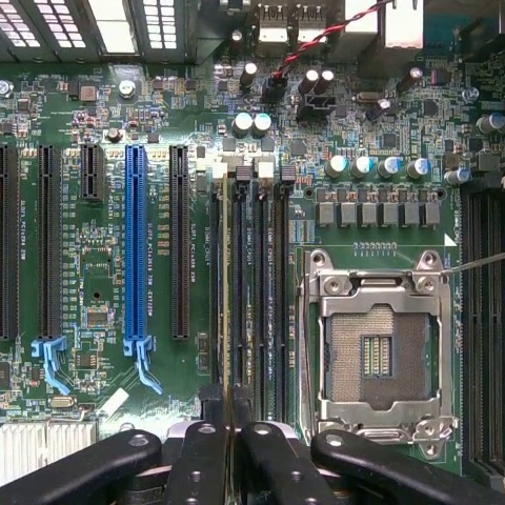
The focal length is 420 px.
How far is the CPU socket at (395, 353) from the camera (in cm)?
21.2
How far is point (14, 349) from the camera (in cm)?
19.6
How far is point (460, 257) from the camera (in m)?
0.204
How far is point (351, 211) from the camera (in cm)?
19.8
